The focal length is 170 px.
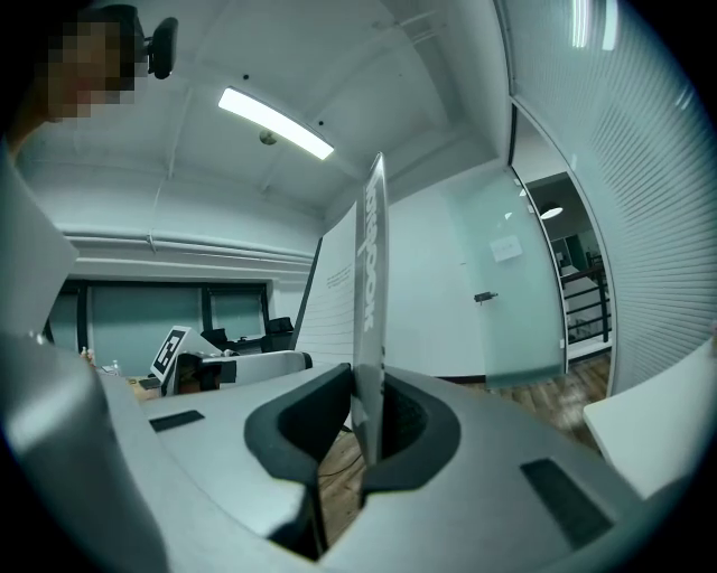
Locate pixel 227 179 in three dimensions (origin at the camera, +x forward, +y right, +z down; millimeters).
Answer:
(1875, -1904, -1491)

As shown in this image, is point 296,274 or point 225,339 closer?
point 225,339

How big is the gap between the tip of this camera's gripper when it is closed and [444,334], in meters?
1.981

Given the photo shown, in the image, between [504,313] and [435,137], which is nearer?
[504,313]

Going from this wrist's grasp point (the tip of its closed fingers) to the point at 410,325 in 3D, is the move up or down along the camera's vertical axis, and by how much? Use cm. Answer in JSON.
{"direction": "down", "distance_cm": 48.2}

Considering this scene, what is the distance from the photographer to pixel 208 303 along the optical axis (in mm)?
1752

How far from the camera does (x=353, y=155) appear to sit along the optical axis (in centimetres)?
213.2

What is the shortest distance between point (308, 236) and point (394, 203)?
158.2 centimetres

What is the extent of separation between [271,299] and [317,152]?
77.58 inches

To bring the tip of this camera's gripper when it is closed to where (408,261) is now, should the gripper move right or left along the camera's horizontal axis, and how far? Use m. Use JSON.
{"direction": "right", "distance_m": 0.624}

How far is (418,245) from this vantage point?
6.515 ft

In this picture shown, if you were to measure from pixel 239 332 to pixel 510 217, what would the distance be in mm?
3504

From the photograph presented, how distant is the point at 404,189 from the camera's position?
2.139 metres

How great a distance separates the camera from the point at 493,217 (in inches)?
55.92

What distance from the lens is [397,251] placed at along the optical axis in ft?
7.145

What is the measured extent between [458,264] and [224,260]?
104.20 inches

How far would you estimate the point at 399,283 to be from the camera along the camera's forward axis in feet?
7.040

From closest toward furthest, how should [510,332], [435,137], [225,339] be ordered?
[510,332], [225,339], [435,137]

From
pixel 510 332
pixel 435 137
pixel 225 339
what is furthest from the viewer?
pixel 435 137

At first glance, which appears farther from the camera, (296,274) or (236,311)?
(296,274)

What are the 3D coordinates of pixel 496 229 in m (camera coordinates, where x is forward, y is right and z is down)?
(1.406, 1.397, -0.530)

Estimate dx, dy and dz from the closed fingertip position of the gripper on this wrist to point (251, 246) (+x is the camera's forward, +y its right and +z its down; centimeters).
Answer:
(162.3, -122.1, -45.7)

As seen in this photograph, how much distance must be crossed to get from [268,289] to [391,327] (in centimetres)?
186.8

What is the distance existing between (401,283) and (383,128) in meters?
2.077

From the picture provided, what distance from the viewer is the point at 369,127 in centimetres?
171.1

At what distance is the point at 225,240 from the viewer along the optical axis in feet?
4.961

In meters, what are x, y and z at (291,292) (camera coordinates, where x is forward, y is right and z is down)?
(2.497, -1.031, 0.162)
